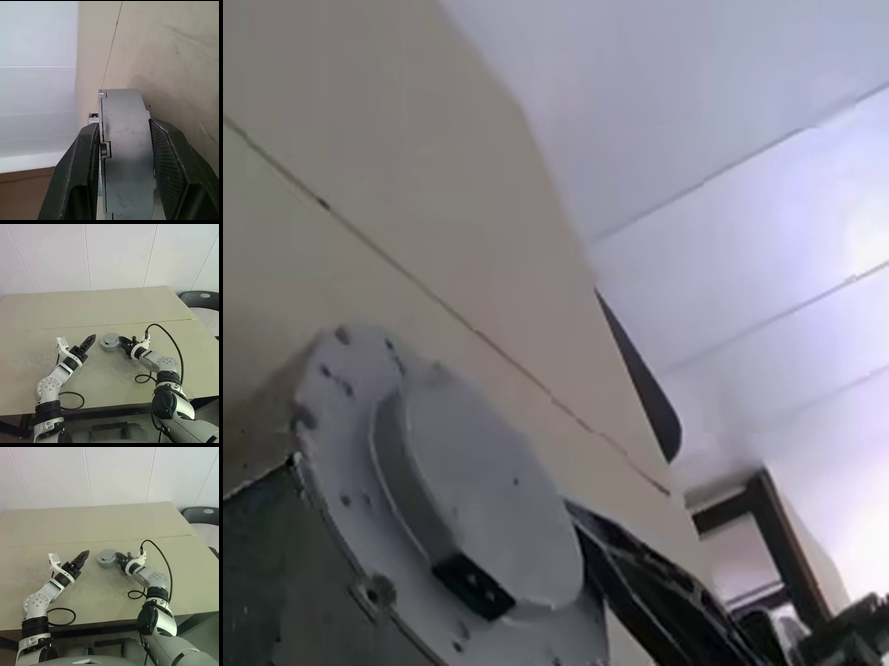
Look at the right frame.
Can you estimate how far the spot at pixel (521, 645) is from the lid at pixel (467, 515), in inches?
1.1 inches.
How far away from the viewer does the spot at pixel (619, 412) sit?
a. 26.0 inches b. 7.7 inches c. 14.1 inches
a
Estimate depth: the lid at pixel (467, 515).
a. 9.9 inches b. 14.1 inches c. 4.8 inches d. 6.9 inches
d
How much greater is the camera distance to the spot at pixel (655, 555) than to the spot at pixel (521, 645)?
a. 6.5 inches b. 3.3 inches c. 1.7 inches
c
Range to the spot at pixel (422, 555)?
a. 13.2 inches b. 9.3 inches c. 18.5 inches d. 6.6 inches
d
